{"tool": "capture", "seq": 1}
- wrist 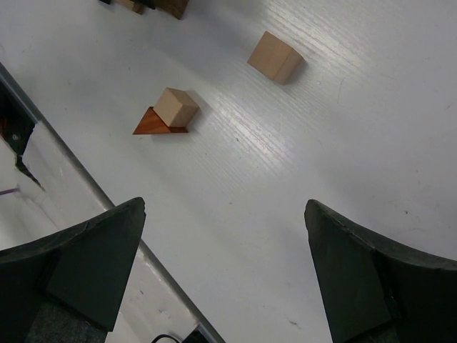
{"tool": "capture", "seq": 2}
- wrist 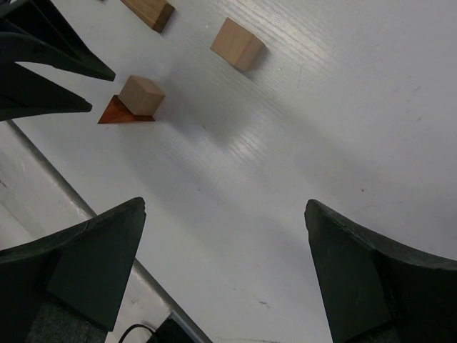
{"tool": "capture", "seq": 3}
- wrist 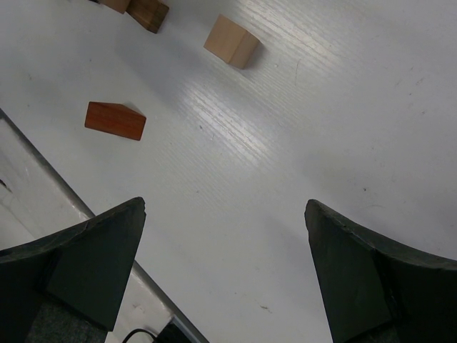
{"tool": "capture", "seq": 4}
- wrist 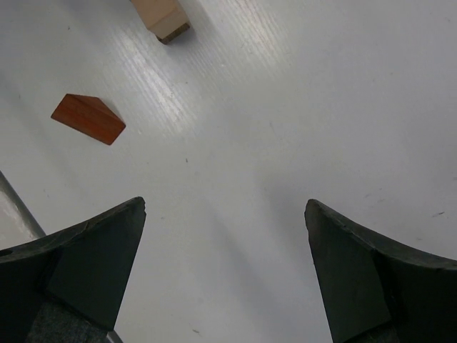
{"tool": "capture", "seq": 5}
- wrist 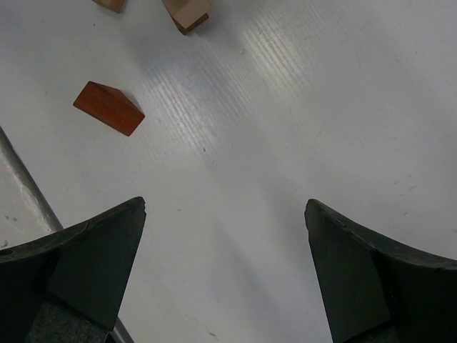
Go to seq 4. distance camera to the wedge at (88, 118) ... 26.2 cm.
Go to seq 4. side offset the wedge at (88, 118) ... Left: 13.3 cm.
